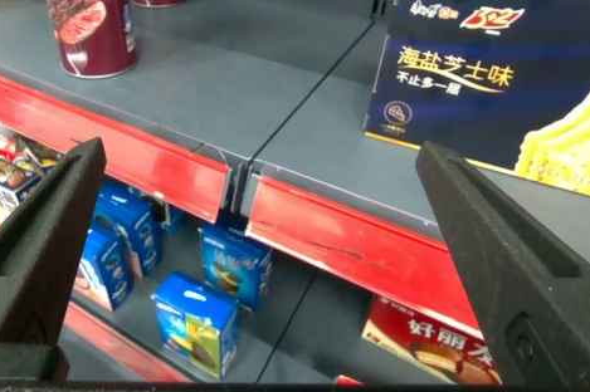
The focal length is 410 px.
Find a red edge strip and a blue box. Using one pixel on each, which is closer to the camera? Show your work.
Red edge strip: at (98, 333), depth ≈ 64.8 cm
Blue box: at (195, 309), depth ≈ 51.2 cm
Comparison: 51.2 < 64.8
Closer: blue box
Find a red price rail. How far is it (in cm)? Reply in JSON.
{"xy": [335, 205], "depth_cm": 25.2}
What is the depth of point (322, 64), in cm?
38.2
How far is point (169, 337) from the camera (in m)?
0.58
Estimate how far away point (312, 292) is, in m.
0.66
